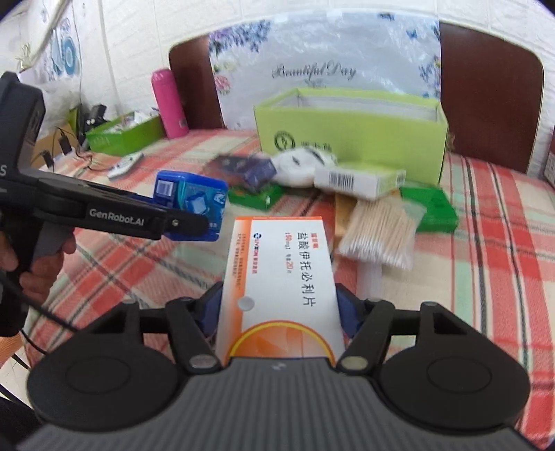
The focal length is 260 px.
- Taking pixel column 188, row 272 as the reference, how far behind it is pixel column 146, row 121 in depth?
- 13.3 inches.
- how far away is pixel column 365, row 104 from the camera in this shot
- 16.3 inches.
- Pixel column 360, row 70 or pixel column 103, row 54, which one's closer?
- Pixel column 360, row 70.
